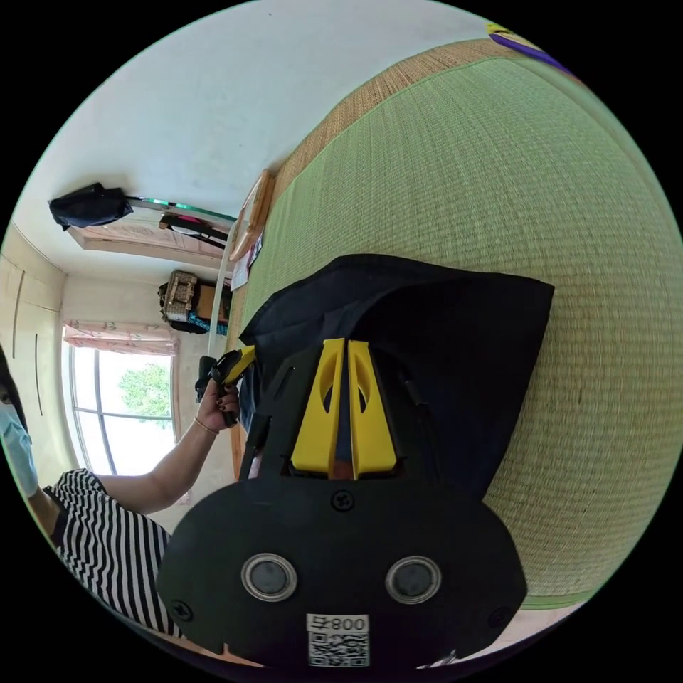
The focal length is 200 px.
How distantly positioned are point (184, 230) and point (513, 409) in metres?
1.66

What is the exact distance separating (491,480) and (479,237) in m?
0.21

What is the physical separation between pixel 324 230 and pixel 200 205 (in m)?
1.22

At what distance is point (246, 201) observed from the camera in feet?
2.82

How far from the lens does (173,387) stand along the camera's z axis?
2.35 meters

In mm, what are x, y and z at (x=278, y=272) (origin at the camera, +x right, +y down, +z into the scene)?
(-179, -198, 501)

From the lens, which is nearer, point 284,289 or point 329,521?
point 329,521

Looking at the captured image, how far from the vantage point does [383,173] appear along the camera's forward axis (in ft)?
0.77

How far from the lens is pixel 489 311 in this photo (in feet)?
0.42

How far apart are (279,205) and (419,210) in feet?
2.03

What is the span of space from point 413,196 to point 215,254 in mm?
2192

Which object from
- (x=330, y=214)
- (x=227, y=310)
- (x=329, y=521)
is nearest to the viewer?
(x=329, y=521)

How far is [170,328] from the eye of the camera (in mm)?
2276

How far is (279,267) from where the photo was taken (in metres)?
0.50

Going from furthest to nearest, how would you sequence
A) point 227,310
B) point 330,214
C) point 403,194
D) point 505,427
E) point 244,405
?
point 227,310, point 244,405, point 330,214, point 403,194, point 505,427

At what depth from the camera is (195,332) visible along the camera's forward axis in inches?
94.36

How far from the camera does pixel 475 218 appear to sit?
142mm

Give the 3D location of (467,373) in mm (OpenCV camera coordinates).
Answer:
(98, 23, 140)

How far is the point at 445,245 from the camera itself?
0.17 meters

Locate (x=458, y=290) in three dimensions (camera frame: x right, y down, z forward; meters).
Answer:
(0.095, -0.046, 0.146)

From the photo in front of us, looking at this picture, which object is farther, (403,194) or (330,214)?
(330,214)

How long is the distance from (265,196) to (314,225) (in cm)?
55.7

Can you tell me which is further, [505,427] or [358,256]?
[358,256]
